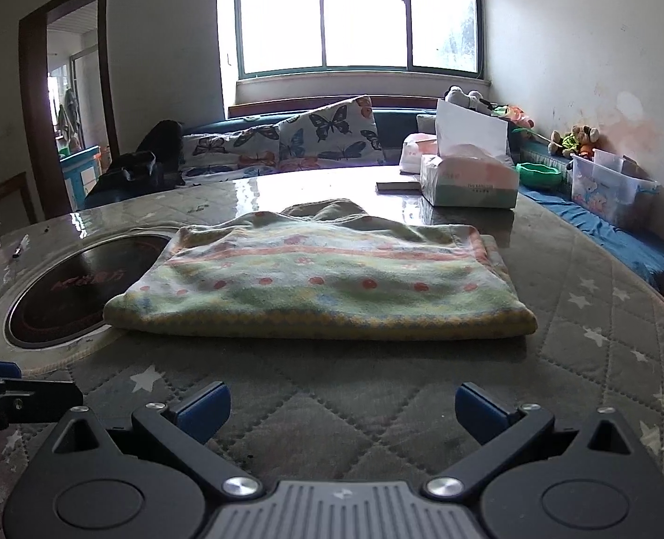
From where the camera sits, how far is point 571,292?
0.839ft

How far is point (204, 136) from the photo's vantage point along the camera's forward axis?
1.846m

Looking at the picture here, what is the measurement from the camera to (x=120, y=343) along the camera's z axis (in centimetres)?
22.8

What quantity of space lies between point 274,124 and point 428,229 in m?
1.771

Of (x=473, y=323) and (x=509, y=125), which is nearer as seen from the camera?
(x=473, y=323)

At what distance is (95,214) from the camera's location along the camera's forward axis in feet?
1.881

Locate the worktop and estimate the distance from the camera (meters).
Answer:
(577, 351), 0.193 meters

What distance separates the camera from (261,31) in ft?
7.676

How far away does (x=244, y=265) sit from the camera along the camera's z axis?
0.265 meters

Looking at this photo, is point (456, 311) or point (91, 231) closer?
point (456, 311)

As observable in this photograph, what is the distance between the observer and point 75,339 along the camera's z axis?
23.6 centimetres

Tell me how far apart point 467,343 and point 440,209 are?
0.260m

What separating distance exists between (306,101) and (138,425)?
2.533 metres

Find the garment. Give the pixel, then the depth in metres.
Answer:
[319,281], 0.238 metres

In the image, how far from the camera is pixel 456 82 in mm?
2505

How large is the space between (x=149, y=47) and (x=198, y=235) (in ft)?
7.268

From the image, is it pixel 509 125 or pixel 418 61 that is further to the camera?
pixel 418 61

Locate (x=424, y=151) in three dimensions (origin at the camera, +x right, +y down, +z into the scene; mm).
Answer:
(162, -211, 582)

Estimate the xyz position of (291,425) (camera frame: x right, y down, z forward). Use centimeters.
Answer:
(-2.1, 8.0, 16.6)
